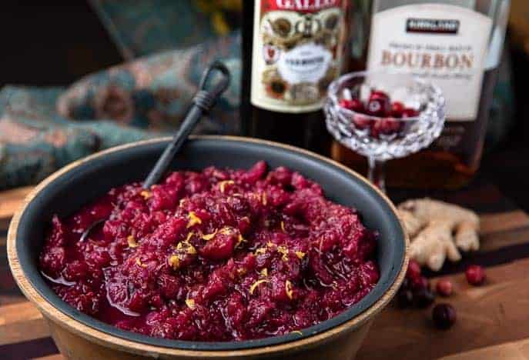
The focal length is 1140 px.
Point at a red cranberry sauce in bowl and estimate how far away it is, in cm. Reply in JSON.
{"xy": [212, 256], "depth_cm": 64.0}
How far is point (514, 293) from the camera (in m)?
0.758
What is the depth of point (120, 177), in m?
0.723
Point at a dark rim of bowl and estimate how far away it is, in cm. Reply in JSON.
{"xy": [219, 345], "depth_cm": 58.0}
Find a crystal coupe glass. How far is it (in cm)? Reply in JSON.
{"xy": [386, 125], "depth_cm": 77.9}
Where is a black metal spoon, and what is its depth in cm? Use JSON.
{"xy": [185, 127], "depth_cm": 73.4}
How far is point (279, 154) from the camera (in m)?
0.733
